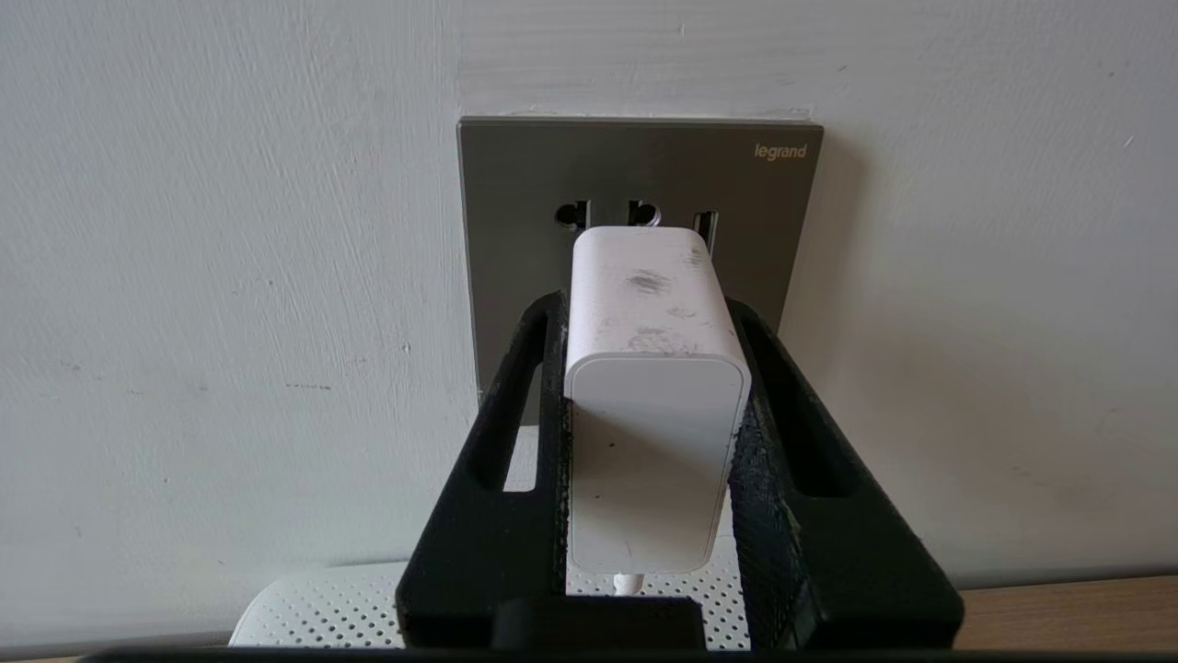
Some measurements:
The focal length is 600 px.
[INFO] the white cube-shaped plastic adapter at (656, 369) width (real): 29 millimetres
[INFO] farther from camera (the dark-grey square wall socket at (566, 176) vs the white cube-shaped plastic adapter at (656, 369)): the dark-grey square wall socket
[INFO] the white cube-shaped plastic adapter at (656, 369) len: 72 millimetres
